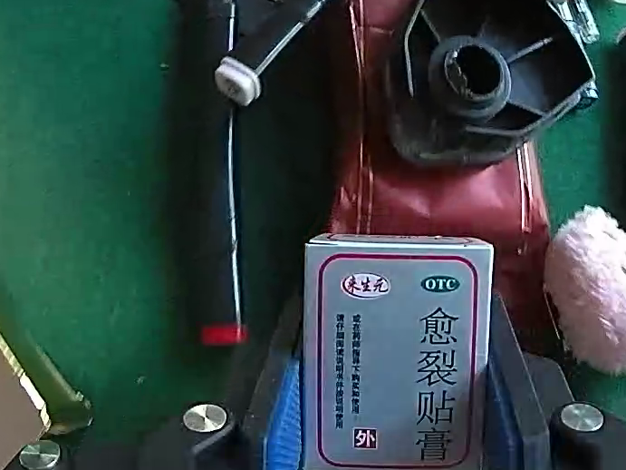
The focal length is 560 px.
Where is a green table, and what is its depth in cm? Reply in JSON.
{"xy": [23, 68], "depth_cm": 17.8}
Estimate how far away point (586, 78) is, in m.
0.167
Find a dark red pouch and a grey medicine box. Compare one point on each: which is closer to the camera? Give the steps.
Dark red pouch: pixel (439, 195), depth ≈ 16.8 cm
Grey medicine box: pixel (399, 354), depth ≈ 9.6 cm
Comparison: 9.6 < 16.8
Closer to the camera: grey medicine box
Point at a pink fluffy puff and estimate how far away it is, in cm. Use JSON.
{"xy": [607, 299], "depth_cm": 15.3}
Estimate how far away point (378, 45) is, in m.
0.176
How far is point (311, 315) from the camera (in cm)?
9.7
